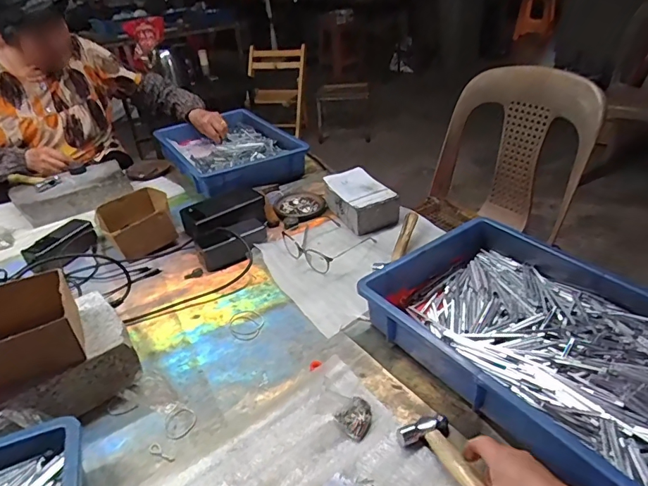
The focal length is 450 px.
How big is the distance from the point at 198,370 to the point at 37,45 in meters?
0.90

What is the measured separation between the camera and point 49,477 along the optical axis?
1.486 feet

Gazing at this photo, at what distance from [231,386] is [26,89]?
39.42 inches

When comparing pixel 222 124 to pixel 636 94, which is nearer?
pixel 222 124

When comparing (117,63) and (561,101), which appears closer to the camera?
(561,101)

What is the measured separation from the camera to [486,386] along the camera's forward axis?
0.48 metres

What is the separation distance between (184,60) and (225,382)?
1.71 m

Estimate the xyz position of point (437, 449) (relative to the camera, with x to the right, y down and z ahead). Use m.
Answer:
(0.124, 0.224, 0.483)

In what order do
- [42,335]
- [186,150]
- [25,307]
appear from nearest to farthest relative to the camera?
[42,335] → [25,307] → [186,150]

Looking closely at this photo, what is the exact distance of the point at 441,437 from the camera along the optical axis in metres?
0.49

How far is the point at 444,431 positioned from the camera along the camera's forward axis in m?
0.51

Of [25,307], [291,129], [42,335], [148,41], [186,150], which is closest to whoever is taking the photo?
[42,335]

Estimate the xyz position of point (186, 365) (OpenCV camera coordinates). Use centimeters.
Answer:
(-19.1, 17.1, 61.8)

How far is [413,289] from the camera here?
2.288ft

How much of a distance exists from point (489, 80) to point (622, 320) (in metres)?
0.57

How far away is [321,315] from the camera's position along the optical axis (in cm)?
68.6

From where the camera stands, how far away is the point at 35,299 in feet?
1.85

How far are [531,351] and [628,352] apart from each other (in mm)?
104

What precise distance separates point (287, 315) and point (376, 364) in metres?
0.17

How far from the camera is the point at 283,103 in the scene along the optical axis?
7.742ft

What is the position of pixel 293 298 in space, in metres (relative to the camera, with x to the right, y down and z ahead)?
(-0.050, 0.090, 0.724)

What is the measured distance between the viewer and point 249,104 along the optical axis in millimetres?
2314
